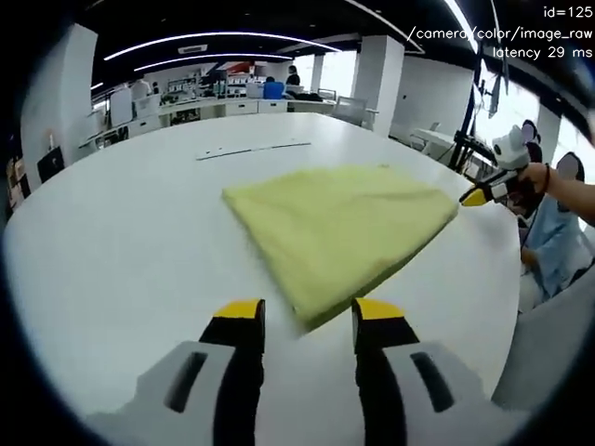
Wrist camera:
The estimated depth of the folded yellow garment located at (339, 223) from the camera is 22 cm.
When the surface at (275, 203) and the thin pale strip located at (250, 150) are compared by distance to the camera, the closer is the surface at (275, 203).
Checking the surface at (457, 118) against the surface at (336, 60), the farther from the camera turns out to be the surface at (336, 60).
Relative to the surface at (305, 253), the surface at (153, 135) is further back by 39 cm.
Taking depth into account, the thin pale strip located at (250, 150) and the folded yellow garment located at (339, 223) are 29 cm apart.
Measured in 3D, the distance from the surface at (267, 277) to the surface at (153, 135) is 82 cm.
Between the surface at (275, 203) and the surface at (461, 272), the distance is 25 cm.
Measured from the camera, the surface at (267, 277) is 16 cm away.
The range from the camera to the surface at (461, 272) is 17 cm.
